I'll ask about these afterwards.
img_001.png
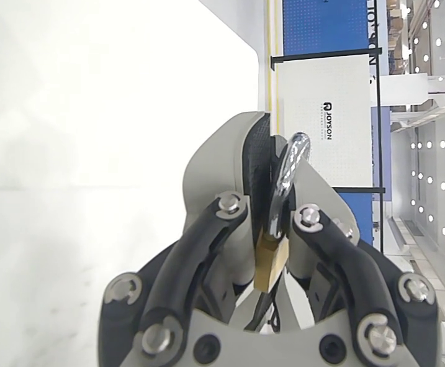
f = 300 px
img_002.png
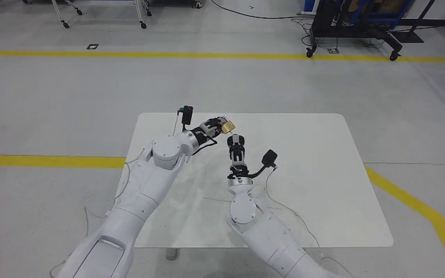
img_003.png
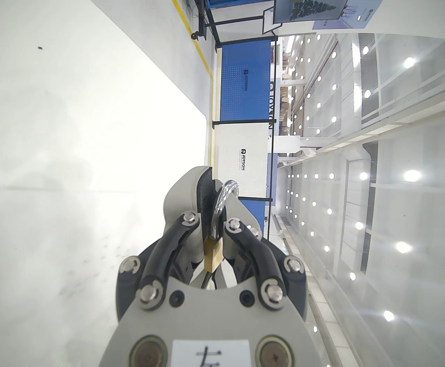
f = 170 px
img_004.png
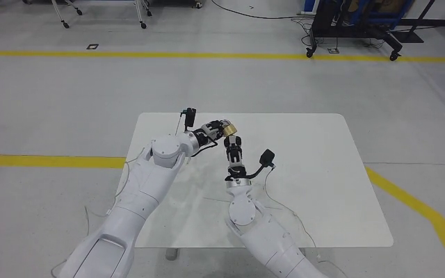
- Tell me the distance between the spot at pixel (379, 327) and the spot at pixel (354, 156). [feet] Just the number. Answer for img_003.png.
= 12.5
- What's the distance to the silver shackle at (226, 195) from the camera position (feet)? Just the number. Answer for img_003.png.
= 0.4
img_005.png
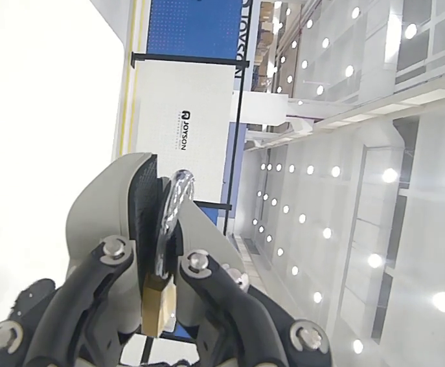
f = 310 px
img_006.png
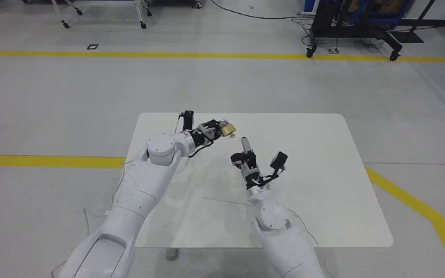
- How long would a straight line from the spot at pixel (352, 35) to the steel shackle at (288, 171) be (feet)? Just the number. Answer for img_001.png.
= 10.6
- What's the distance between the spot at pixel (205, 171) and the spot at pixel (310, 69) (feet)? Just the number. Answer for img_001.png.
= 10.4
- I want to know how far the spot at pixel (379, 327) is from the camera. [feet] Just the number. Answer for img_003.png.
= 9.8
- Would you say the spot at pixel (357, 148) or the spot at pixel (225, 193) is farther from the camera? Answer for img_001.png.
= spot at pixel (357, 148)
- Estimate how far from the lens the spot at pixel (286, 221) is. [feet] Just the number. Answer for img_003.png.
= 21.0
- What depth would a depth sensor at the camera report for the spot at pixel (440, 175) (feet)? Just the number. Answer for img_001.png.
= 17.6
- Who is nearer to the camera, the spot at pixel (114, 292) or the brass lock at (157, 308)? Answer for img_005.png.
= spot at pixel (114, 292)
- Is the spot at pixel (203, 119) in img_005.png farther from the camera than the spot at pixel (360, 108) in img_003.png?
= No
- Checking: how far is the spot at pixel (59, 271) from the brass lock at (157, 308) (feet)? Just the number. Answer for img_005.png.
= 1.5
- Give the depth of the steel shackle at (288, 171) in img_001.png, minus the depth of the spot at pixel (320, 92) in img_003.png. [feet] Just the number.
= -15.4
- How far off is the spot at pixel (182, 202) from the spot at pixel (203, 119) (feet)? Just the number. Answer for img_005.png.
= 9.9
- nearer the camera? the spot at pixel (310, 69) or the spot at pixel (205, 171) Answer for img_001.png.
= spot at pixel (205, 171)
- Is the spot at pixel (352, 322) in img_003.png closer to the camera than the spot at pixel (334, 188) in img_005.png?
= Yes
